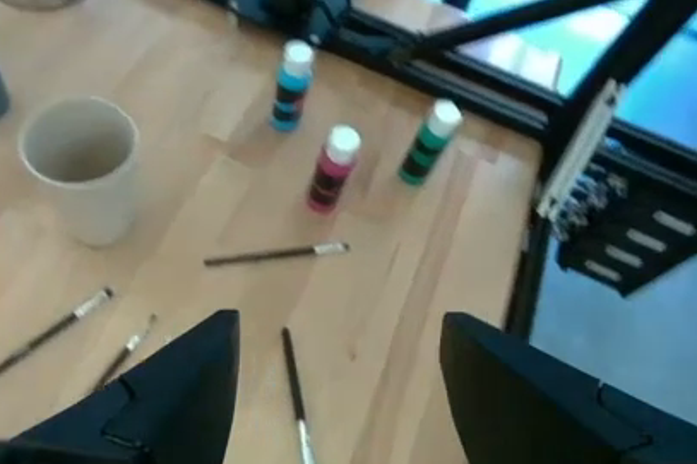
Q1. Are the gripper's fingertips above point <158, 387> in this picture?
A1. yes

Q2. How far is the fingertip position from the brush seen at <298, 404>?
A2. 0.375 m

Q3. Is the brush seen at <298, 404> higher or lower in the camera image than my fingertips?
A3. lower

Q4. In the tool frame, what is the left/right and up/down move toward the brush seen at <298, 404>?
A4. left by 0.002 m; down by 0.235 m

